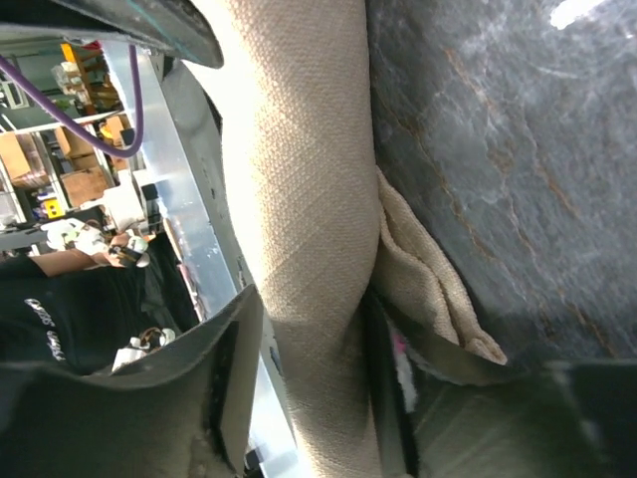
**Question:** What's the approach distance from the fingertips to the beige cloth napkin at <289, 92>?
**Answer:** The beige cloth napkin at <289, 92>: 7 mm.

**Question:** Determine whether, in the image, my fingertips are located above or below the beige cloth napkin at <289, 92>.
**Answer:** The fingertips appear below the beige cloth napkin at <289, 92> in the image.

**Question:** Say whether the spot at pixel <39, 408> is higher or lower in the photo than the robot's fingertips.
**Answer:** The spot at pixel <39, 408> is lower in the photo.

